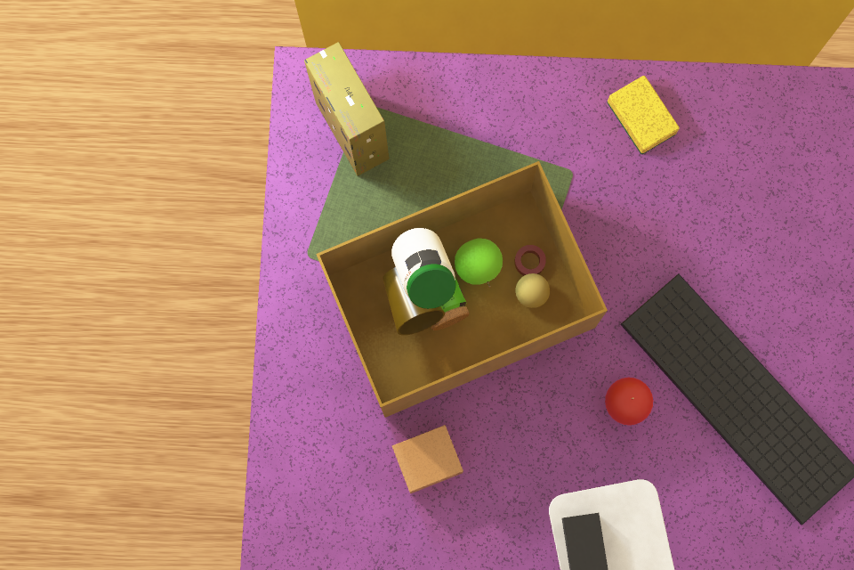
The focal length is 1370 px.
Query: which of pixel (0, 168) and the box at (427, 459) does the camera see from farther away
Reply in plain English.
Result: Pixel (0, 168) is the more distant one.
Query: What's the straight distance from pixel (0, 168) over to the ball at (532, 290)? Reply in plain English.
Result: ~5.3 feet
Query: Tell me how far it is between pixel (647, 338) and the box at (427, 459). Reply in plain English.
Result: 1.4 feet or so.
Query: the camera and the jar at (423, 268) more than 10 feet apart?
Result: no
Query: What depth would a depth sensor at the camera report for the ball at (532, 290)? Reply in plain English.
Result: Roughly 7.3 feet from the viewpoint.
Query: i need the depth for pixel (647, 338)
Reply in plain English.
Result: Somewhere near 7.5 feet.
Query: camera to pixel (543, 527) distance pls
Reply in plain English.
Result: Close to 7.3 feet.
